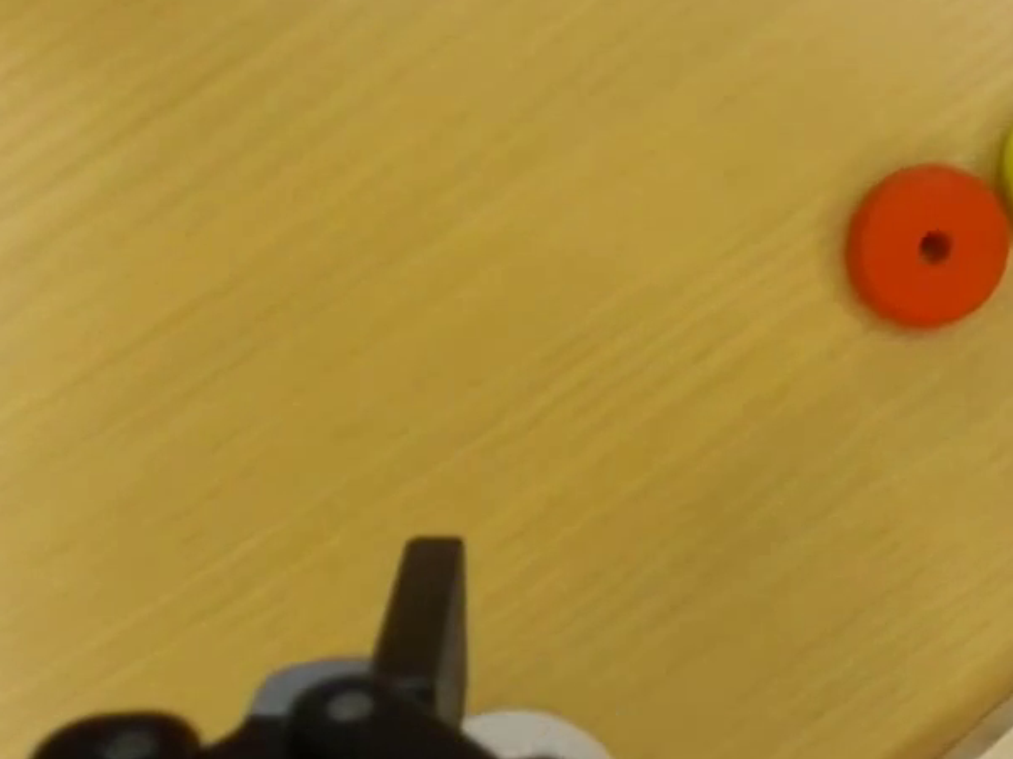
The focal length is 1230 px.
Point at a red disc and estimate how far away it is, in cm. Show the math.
Location: (933, 231)
Opposite edges: (928, 165), (928, 327)
Span in pixels = 327 - 165 = 162 px
True span ≈ 3.7 cm
Depth = focal length · true span / span in pixels = 1230 · 3.7 / 162 = 28.1 cm
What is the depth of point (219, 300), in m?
0.28
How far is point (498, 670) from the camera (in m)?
0.30
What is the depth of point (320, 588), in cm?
29.1
